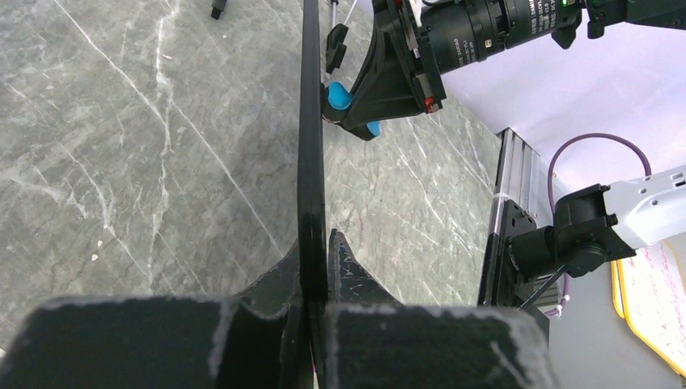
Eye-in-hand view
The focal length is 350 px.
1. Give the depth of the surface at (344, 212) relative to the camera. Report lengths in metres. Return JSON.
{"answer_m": 0.385}
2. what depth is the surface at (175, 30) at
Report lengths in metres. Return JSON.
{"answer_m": 0.364}
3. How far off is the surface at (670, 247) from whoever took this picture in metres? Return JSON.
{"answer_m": 0.862}
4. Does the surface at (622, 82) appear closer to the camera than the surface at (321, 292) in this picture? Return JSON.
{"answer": false}
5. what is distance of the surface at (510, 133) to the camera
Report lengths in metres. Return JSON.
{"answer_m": 0.678}
